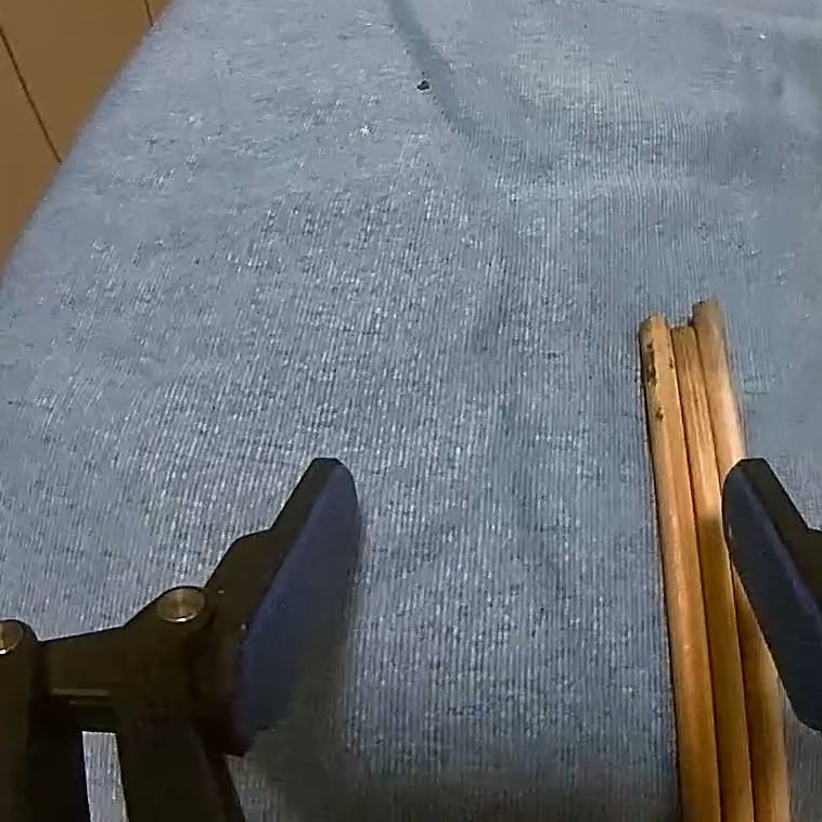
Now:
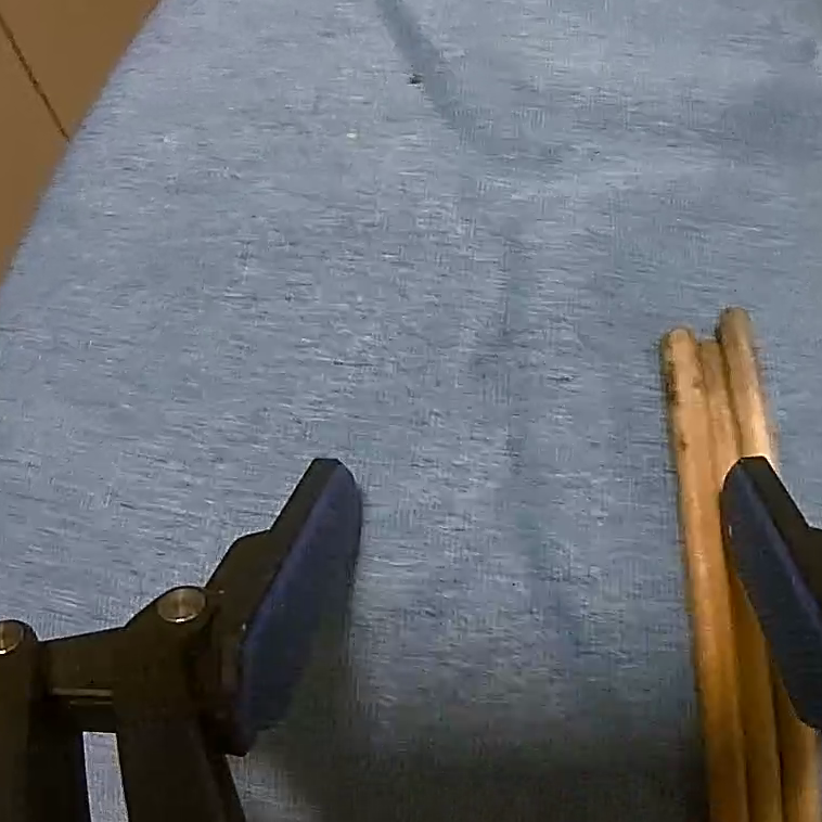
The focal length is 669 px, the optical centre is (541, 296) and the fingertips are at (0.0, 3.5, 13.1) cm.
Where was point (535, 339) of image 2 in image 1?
[530, 318]
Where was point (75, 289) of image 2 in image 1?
[96, 248]
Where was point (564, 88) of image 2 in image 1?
[560, 104]
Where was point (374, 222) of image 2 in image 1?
[388, 208]
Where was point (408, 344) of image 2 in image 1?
[414, 316]
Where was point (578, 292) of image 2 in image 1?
[569, 280]
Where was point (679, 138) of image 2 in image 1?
[660, 156]
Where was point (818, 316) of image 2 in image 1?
[777, 316]
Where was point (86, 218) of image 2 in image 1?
[108, 184]
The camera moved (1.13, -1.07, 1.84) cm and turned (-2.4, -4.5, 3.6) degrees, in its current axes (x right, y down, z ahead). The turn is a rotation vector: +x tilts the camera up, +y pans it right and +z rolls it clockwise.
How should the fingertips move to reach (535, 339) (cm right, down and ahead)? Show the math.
In image 1: (530, 318)
Lens distortion: small
With the camera's turn undone = (530, 318) rotated by (2.4, 4.5, -3.6) degrees = (583, 289)
Disparity in y = 289 - 339 = -50 px
Pixels from centre = 289 - 296 = -7 px
Depth = (focal length * move down - pixels from centre * move ahead) / disparity = (669 * (-1.07) - (-7) * 1.84) / (-50) = (-715.83 - (-12.88)) / (-50) = -702.95 / (-50) = 14.1 cm
Right of the camera = (x - centre x) * depth / focal length = (535 - 541) * 14.1 / 669 = -0.1 cm
Down from the camera = (y - centre y) * depth / focal length = (339 - 296) * 14.1 / 669 = 0.9 cm
From the fingertips = (right, down, depth) - fingertips = (-0.1, 0.9, 14.1) - (0.0, 3.5, 13.1) = (-0.1, -2.6, 1.0) cm
Between the fingers? no
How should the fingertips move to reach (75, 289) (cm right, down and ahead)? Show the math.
In image 1: (96, 248)
Lens distortion: too large to triangulate
Depth ~ 14.3 cm
Right of the camera ~ -12.1 cm
Down from the camera ~ -0.2 cm
From the fingertips = (right, down, depth) - fingertips = (-12.1, -0.2, 14.3) - (0.0, 3.5, 13.1) = (-12.1, -3.7, 1.2) cm
Between the fingers? no
